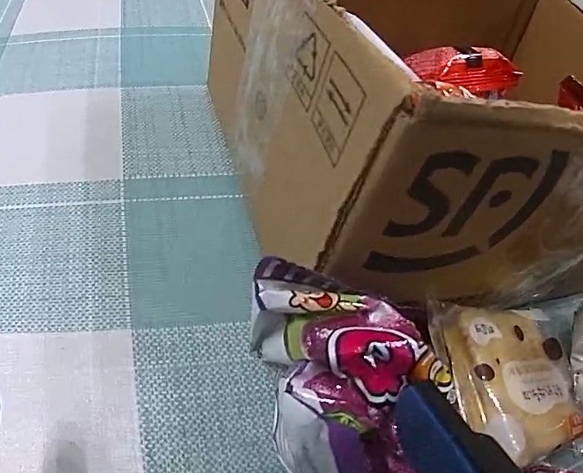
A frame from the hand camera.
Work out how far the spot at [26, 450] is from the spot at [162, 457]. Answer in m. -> Around 0.053 meters.
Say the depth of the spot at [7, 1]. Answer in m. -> Around 0.357 meters.
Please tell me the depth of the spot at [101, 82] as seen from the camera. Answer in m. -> Around 0.293 meters.
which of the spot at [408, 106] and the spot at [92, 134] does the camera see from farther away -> The spot at [92, 134].
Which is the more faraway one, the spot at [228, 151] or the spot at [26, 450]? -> The spot at [228, 151].
